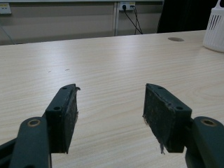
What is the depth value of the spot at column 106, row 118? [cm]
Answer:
Roughly 18.6 cm from the viewpoint.
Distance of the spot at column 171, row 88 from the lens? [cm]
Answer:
About 25.5 cm from the camera.
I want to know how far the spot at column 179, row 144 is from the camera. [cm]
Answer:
Approximately 7.9 cm.
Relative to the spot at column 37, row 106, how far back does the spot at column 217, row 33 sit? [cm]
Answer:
Around 19.7 cm deeper.
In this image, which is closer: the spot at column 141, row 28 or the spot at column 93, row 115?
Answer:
That would be the spot at column 93, row 115.
